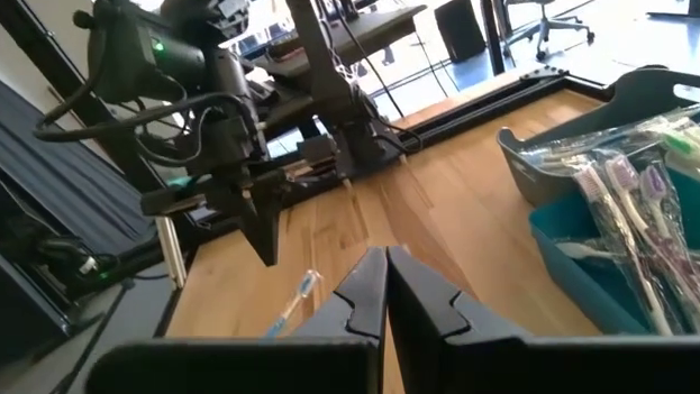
pixel x=609, y=107 distance from viewpoint ... 44.2 centimetres.
pixel x=687, y=214 distance from viewpoint ... 28.4 centimetres.
pixel x=492, y=203 distance from viewpoint ... 46.1 centimetres.
pixel x=62, y=58 distance from viewpoint ... 50.8 centimetres.
pixel x=556, y=29 distance from viewpoint ... 309.9 centimetres.
